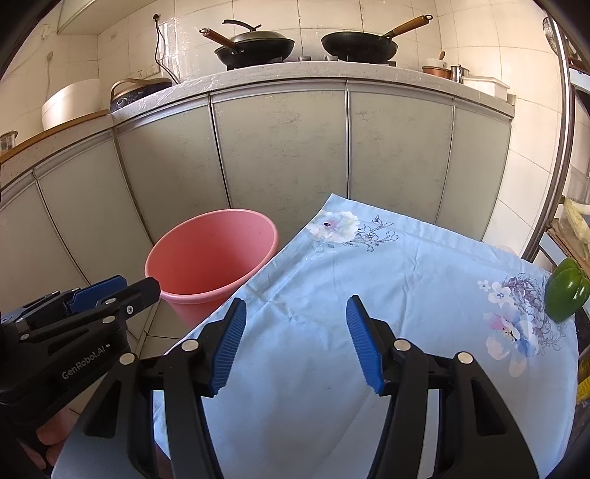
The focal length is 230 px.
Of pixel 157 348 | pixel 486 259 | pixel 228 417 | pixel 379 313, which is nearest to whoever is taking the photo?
pixel 228 417

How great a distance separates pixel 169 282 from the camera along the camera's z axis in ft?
1.152

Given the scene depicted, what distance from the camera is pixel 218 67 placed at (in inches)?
35.12

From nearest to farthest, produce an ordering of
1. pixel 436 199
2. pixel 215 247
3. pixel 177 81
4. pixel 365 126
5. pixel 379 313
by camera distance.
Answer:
pixel 379 313
pixel 215 247
pixel 365 126
pixel 436 199
pixel 177 81

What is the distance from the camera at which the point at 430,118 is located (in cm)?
56.1

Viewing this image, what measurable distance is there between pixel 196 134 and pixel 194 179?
0.153m

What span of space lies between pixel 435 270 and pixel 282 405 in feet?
0.817

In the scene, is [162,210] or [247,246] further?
[162,210]

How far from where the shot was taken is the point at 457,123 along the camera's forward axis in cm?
56.1

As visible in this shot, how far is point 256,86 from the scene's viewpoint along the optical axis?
515mm

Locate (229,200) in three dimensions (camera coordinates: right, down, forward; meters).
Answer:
(-0.220, -0.142, 0.723)

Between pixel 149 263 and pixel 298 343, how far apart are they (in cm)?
26.3

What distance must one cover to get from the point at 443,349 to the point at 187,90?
2.554 ft

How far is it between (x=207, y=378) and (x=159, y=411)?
0.544 feet

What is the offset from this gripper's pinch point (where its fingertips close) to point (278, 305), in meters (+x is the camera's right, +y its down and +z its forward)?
(-0.020, 0.033, 0.119)

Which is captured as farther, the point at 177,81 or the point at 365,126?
the point at 177,81

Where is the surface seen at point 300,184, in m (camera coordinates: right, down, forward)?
(0.016, -0.186, 0.705)

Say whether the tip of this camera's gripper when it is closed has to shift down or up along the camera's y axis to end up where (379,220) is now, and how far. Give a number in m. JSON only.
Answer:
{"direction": "up", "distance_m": 0.075}

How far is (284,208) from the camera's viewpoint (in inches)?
29.61

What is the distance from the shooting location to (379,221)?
1.155 ft

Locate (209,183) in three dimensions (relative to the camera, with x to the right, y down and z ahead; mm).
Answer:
(-278, -194, 680)

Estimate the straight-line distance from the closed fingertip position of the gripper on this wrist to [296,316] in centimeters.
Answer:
11.4

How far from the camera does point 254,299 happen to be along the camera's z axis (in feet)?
0.825

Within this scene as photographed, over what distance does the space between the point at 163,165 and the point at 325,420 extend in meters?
0.779

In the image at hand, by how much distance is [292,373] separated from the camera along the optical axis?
18.3 centimetres

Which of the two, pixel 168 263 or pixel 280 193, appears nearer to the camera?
pixel 168 263

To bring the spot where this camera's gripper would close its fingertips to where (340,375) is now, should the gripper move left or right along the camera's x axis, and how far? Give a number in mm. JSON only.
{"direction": "right", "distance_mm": 40}
